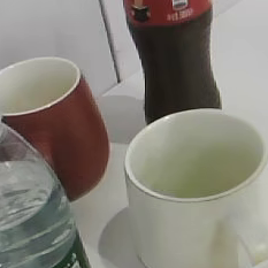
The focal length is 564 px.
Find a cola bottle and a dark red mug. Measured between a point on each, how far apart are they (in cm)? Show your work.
Cola bottle: pixel (173, 28), depth ≈ 37.2 cm
Dark red mug: pixel (52, 108), depth ≈ 38.4 cm
Gap across the image ≈ 9.5 cm
Depth gap = 38.4 - 37.2 = 1.2 cm
Distance = sqrt(gap across the image^2 + depth gap^2) = sqrt(9.5^2 + 1.2^2) = 9.6 cm
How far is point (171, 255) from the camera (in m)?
0.313
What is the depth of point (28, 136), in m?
0.388
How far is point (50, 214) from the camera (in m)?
0.267
